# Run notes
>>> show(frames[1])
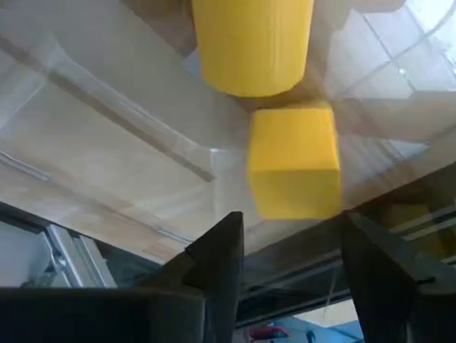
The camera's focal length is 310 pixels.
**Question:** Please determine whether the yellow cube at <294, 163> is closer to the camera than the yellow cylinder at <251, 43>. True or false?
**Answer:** false

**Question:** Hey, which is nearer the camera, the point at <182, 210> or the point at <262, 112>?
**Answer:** point at <262, 112>

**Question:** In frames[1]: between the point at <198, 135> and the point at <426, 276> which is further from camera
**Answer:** point at <198, 135>

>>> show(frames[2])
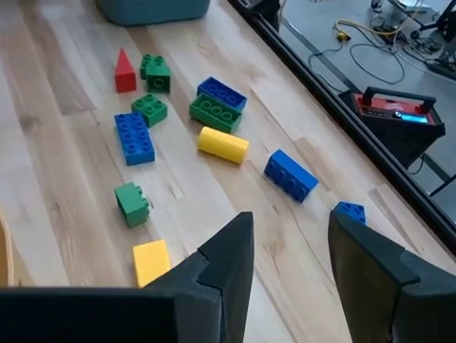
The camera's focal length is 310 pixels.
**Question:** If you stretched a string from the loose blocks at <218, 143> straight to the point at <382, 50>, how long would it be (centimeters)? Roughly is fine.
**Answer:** 280

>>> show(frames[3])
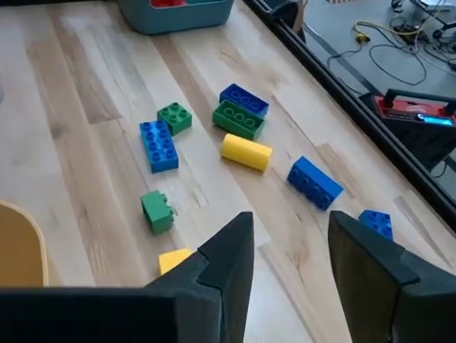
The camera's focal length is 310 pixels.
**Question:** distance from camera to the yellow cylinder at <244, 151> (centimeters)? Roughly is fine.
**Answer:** 38

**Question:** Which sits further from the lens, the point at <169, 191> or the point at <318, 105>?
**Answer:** point at <318, 105>

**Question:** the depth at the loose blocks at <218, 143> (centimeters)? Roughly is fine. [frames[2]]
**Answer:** 38

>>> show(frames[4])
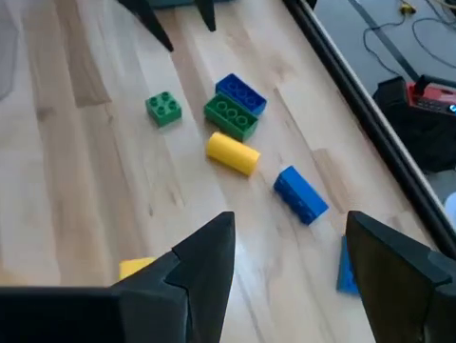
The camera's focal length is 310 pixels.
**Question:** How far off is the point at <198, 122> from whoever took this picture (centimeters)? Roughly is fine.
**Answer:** 40

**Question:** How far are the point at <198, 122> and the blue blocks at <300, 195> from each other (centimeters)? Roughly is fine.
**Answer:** 16

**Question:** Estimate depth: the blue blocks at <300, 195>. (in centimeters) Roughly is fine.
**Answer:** 34

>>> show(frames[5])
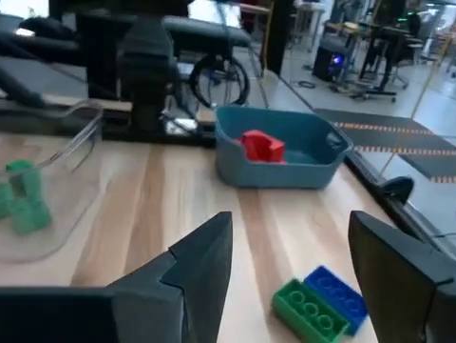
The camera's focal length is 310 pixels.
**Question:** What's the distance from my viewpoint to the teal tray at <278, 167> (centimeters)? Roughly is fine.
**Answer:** 44

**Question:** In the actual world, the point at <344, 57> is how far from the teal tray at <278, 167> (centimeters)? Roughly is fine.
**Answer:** 507

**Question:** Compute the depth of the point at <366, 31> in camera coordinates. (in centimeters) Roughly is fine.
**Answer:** 450

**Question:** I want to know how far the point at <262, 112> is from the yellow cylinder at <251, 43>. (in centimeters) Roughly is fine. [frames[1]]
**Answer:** 4

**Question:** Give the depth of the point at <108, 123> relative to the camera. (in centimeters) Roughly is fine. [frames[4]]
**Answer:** 39

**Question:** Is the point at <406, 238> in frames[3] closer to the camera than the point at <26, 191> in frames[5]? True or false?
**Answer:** false

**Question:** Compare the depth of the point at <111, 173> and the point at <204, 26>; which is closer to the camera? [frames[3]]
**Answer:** point at <111, 173>

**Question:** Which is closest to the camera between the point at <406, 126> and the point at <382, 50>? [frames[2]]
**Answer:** point at <406, 126>

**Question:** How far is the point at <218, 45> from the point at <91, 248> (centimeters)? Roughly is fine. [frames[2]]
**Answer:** 39

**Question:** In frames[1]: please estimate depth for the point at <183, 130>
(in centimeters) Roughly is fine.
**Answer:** 14

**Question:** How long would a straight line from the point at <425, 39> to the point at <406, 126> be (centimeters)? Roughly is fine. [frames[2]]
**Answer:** 225

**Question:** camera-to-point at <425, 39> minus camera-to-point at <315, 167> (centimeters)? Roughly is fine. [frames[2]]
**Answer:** 246

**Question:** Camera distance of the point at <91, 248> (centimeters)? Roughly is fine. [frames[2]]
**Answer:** 31

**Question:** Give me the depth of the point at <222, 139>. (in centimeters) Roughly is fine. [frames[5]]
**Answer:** 44

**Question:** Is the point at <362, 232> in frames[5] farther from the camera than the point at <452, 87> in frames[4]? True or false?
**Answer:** false

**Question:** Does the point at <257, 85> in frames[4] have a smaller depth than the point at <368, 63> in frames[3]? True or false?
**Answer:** true

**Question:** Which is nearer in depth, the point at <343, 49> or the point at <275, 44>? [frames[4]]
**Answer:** point at <275, 44>

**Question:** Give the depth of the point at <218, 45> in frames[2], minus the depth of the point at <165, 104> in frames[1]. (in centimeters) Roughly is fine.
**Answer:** 42

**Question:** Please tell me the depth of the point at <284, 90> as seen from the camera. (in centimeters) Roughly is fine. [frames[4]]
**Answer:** 45

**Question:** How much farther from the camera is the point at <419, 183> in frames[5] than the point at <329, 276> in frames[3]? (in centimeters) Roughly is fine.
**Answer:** 225

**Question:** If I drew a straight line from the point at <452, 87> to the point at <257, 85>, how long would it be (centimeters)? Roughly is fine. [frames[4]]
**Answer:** 115

